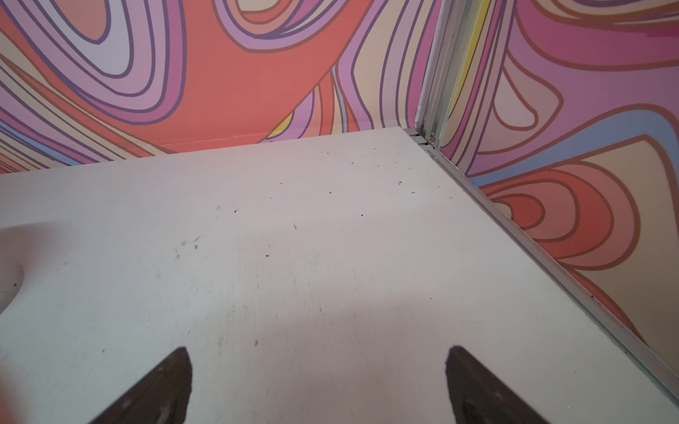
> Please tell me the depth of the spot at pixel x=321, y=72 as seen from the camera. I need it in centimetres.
39.1 centimetres, roughly.
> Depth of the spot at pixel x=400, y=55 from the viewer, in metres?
The spot at pixel x=400, y=55 sits about 0.406 metres away.
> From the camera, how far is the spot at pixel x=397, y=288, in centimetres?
22.5 centimetres or so.
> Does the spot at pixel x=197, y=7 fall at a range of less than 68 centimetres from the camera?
Yep
